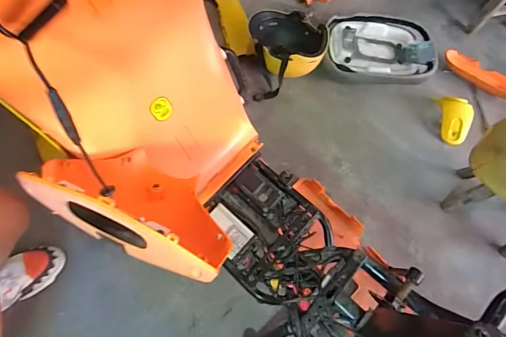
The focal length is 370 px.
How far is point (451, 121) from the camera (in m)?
1.16
